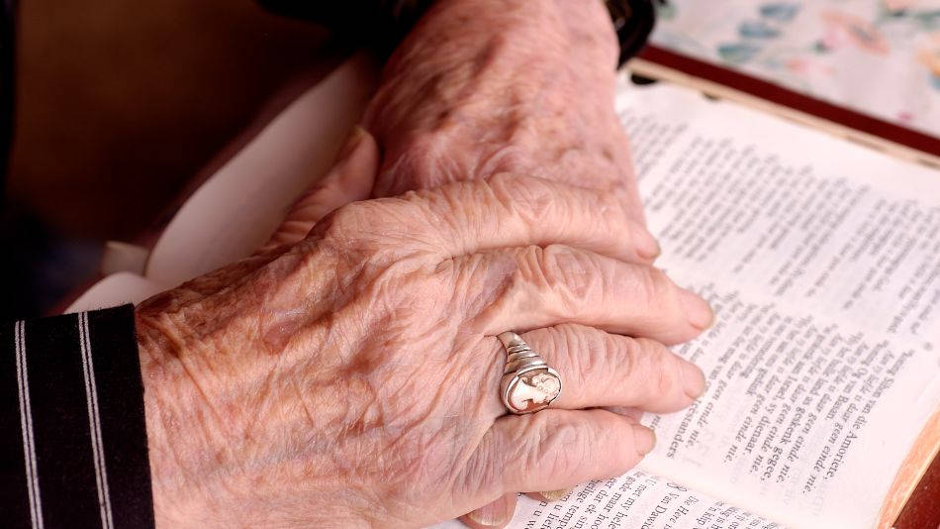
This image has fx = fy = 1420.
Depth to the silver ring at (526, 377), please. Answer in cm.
35.9 cm.

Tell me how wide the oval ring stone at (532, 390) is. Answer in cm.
1.0 cm.

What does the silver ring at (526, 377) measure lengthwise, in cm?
2.1 cm.

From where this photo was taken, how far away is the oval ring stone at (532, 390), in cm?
35.9 cm.

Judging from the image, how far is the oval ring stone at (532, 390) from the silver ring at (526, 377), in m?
0.004 m.

